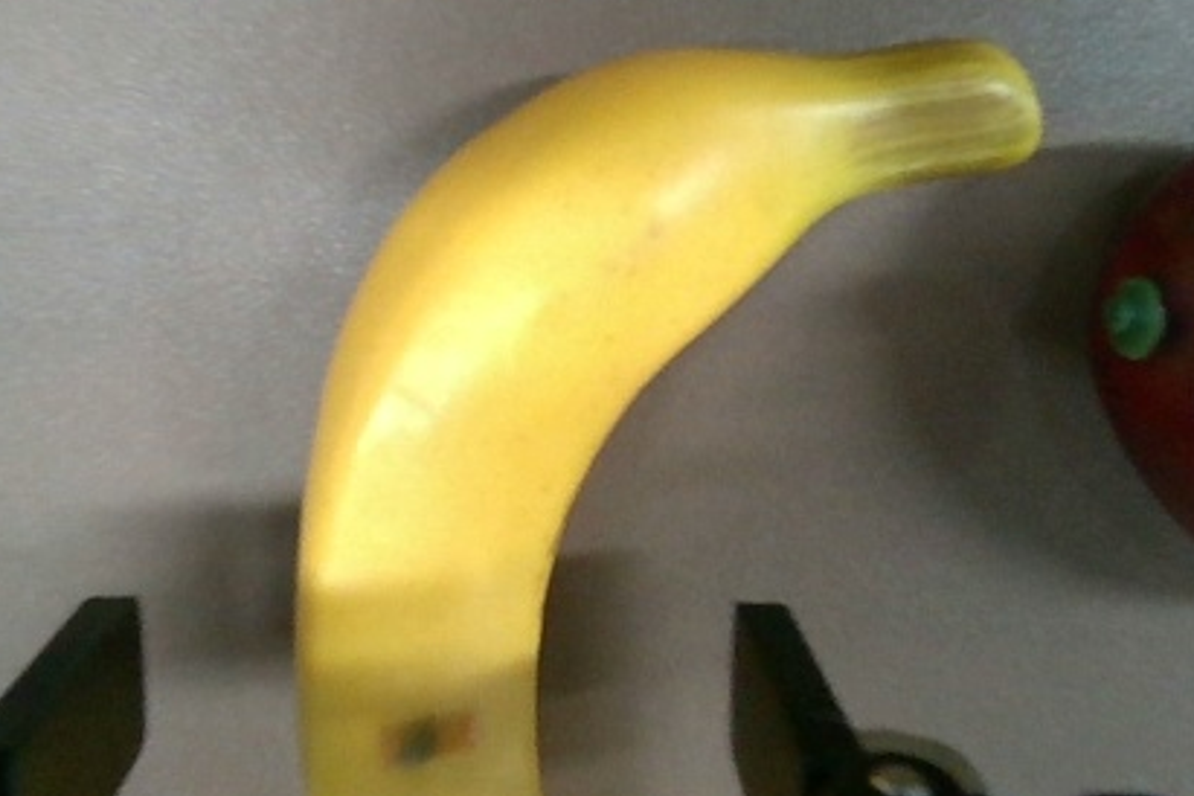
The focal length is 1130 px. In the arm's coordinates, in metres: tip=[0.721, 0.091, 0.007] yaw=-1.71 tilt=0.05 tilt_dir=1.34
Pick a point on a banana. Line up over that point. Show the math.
Banana: at (527, 294)
Spot straight below the gripper: (435, 673)
Offset right in the image ≈ 0.015 m
Offset up in the image ≈ 0.059 m
Image right, in the arm's axes = (cos(yaw), sin(yaw)) = (cos(-1.71), sin(-1.71)) = (-0.139, -0.990)
Image up, in the arm's axes = (-sin(yaw), cos(yaw)) = (0.990, -0.139)
Move = offset right * image right + offset up * image up = 0.015 * (-0.139, -0.990) + 0.059 * (0.990, -0.139) = (0.056, -0.023) m
Target = tip + move = (0.721, 0.091) + (0.056, -0.023) = (0.777, 0.068) m
Length of the move = sqrt(0.056^2 + (-0.023)^2) = 0.061 m
Lined up before moving (within 0.02 m)? 0.061 >= 0.02, so no
